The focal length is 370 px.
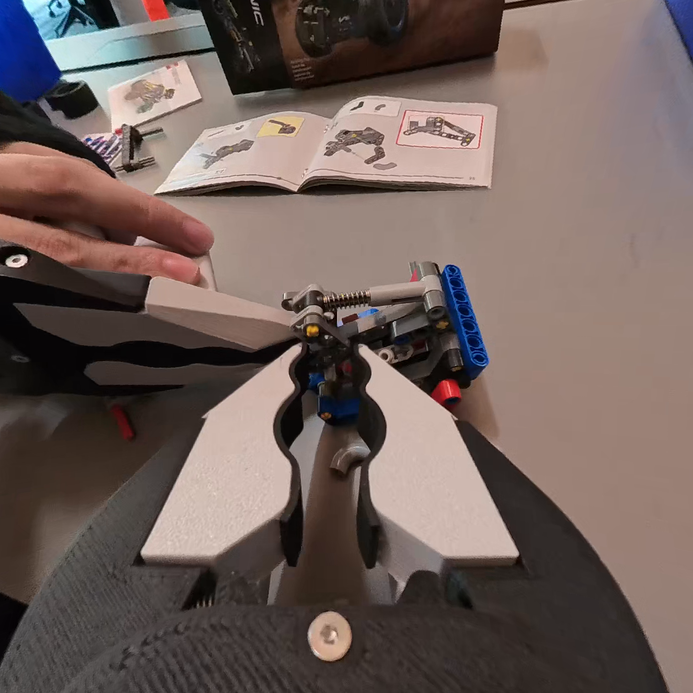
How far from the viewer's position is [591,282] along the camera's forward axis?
0.20m

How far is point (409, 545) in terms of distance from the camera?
0.210ft

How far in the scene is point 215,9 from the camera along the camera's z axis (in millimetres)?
352

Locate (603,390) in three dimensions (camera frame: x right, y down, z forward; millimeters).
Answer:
(109, 20, 161)

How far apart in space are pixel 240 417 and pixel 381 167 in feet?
0.78

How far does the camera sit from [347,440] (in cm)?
16.4

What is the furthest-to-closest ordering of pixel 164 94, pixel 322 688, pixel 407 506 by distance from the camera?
pixel 164 94, pixel 407 506, pixel 322 688

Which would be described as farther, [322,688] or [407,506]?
[407,506]

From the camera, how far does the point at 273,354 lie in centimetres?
16.1

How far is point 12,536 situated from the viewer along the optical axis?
6.25 inches

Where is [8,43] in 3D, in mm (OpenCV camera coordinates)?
(-430, -382, 487)

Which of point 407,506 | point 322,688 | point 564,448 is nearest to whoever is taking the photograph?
point 322,688

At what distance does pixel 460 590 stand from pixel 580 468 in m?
0.11

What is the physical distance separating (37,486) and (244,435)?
0.540 feet

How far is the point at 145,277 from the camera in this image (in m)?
0.13

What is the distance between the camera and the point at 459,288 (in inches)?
6.00

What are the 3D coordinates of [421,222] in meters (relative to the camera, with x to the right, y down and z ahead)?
(0.047, -0.077, 0.244)

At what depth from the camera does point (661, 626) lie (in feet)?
0.37

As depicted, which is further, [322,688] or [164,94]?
[164,94]

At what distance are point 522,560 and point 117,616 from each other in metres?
0.07

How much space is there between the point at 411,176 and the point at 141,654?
0.28 metres

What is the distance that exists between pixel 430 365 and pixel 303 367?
0.05 metres
